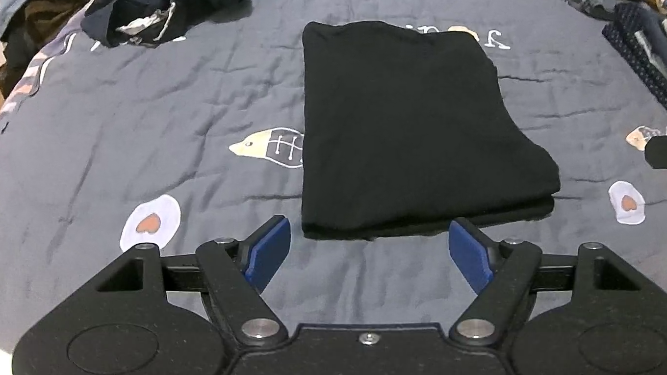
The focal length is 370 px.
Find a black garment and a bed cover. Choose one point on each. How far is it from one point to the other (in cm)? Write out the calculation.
Black garment: pixel (412, 143), depth ≈ 37.1 cm
Bed cover: pixel (120, 128), depth ≈ 37.5 cm
Offset in the image plane ≈ 34.8 cm
Depth offset = 37.5 − 37.1 = 0.4 cm
Total distance = √(offset in the image plane² + depth offset²) = √(34.8² + 0.4²) = 34.8 cm
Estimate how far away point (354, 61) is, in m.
0.460
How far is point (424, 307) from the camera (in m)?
0.278
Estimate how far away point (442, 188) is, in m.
0.333
